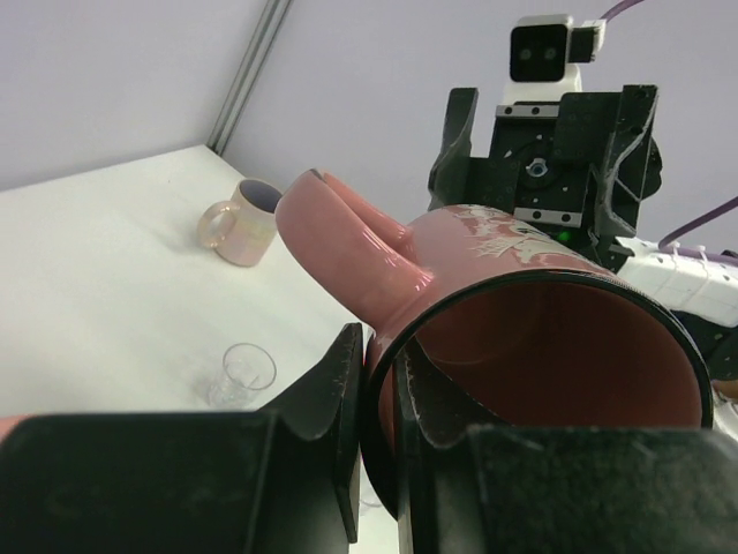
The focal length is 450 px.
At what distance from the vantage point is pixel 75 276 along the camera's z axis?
545mm

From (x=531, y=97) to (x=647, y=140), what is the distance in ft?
0.299

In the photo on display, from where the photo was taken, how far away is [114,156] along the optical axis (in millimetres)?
724

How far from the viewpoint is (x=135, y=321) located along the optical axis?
54.9 cm

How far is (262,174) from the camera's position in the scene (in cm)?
96.9

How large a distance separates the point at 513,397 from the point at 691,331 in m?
0.480

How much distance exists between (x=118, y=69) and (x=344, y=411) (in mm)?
708

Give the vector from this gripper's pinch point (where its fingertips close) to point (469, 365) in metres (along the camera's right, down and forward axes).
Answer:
(0.035, 0.014, 0.023)

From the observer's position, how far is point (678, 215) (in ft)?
2.469

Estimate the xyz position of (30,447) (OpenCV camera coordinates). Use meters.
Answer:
(-0.025, 0.012, 0.033)

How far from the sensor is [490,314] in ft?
0.559

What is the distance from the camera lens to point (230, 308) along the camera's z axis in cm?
65.0

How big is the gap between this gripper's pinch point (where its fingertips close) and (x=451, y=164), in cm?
18.2

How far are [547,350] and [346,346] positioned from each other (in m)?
0.079

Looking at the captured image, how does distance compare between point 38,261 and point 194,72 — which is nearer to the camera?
point 38,261

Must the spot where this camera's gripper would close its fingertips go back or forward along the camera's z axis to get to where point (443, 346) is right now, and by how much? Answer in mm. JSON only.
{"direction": "forward", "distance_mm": 23}

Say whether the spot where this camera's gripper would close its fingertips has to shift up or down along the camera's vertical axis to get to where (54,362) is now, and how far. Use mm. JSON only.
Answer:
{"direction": "down", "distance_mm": 69}

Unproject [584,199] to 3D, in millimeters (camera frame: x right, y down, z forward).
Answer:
(147, -55, 314)

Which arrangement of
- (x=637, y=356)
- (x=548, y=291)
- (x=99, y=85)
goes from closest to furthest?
(x=637, y=356) < (x=548, y=291) < (x=99, y=85)

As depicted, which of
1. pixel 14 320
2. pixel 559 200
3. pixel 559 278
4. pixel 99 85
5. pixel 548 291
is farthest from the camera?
pixel 99 85

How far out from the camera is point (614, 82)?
0.704m

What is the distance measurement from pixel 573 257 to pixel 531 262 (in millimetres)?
13

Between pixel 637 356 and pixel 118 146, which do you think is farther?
pixel 118 146

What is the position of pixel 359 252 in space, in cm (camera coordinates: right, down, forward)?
(-0.4, -0.6, 10.5)

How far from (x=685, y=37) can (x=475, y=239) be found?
76.0 centimetres

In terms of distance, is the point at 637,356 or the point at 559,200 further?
the point at 559,200

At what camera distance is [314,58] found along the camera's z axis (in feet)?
2.746
